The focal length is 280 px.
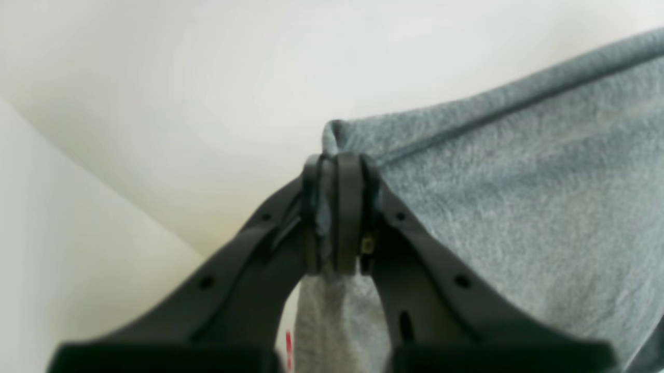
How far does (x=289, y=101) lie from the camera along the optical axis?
1.612 ft

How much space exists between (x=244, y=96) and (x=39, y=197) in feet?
1.28

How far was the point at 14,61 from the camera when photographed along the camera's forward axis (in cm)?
41.8

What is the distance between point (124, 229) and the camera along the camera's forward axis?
23.23 inches

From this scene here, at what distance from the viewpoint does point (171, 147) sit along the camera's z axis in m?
0.54

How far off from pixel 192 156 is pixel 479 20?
0.55 metres

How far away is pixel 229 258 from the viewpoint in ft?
0.23

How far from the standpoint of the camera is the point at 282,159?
0.57m

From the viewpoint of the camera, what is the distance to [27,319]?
16.67 inches

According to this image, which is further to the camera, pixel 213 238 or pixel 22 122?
pixel 213 238

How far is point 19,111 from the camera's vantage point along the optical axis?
46.7cm

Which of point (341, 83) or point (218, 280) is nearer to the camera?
point (218, 280)

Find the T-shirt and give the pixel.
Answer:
(519,182)

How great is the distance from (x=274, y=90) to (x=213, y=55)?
0.10 metres

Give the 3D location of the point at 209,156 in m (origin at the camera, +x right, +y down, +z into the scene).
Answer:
(-0.252, -0.066, 0.557)

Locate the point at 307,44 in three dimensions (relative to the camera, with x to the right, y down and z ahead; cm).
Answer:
(-4.5, -22.0, 42.8)

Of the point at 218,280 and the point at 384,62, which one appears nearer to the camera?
the point at 218,280

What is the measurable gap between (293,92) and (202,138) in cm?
19.8
